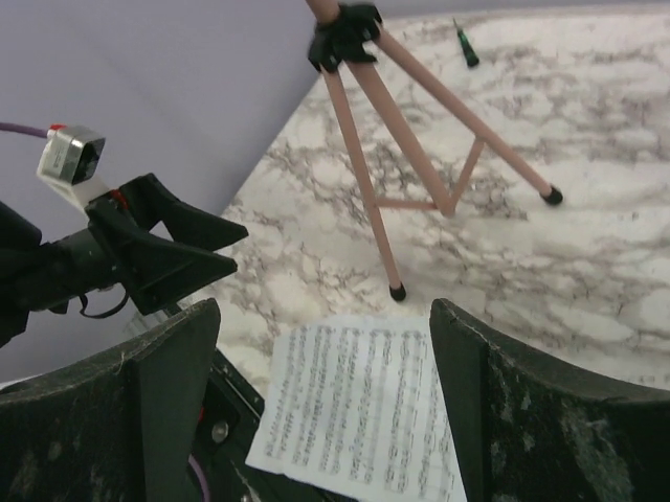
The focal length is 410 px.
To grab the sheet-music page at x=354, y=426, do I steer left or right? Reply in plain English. Right, as far as I can tell.
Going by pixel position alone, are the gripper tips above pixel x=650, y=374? Yes.
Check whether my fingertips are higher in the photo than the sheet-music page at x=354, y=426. Yes.
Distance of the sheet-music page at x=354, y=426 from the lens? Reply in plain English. Close to 49.0 cm.
